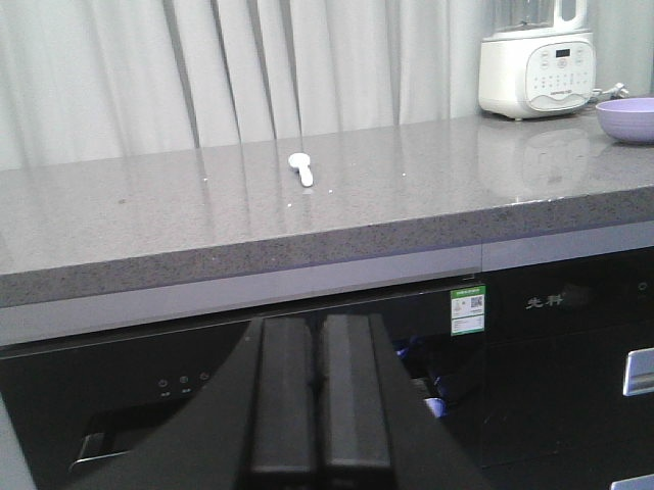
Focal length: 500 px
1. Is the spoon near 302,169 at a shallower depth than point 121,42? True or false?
true
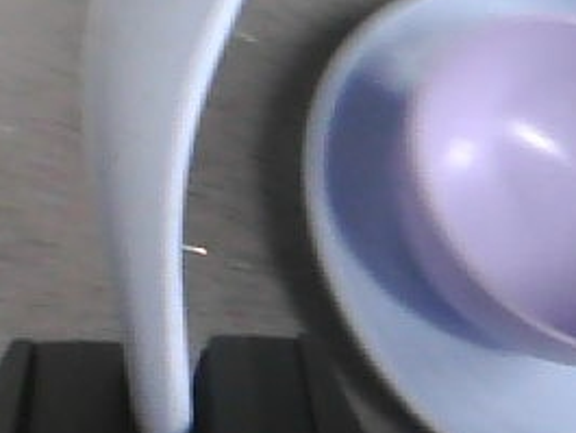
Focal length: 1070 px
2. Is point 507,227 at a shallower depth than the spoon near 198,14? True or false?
false
